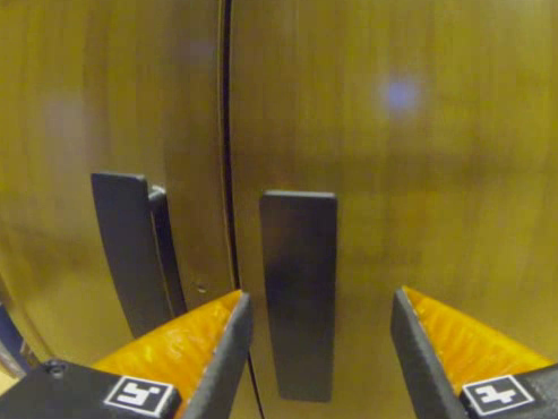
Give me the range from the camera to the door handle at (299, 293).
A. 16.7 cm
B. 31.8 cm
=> A
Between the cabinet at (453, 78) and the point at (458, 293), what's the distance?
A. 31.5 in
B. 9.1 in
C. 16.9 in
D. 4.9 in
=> D
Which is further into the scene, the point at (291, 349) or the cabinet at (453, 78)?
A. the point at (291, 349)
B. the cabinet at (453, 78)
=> A
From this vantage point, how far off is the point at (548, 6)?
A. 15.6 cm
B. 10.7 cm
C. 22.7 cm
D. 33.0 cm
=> B
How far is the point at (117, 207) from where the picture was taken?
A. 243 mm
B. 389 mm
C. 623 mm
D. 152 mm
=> D
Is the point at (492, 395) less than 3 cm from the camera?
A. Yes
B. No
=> B
